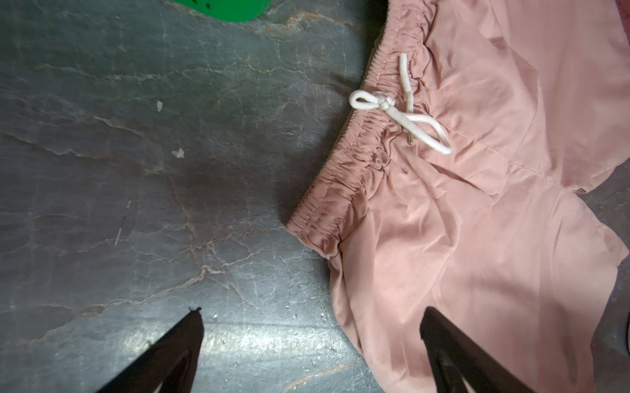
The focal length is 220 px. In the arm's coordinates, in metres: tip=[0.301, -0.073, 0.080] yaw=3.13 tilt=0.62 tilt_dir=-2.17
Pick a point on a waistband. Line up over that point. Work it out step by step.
Waistband: at (344, 177)
Going straight down, the gripper lands at: (273, 273)
Gap right in the picture ≈ 0.045 m
Gap up in the picture ≈ 0.066 m
Picture right, in the arm's axes = (cos(yaw), sin(yaw)) = (cos(3.13), sin(3.13)) = (-1.000, 0.012)
Picture up, in the arm's axes = (-sin(yaw), cos(yaw)) = (-0.012, -1.000)
Move = gap right × picture right + gap up × picture up = 0.045 × (-1.000, 0.012) + 0.066 × (-0.012, -1.000) = (-0.046, -0.065) m
Goal = tip + move = (0.301, -0.073) + (-0.046, -0.065) = (0.255, -0.138) m
Length of the move = √((-0.046)² + (-0.065)²) = 0.080 m
Lined up to begin with (within 0.02 m)? 0.080 ≥ 0.02, so no
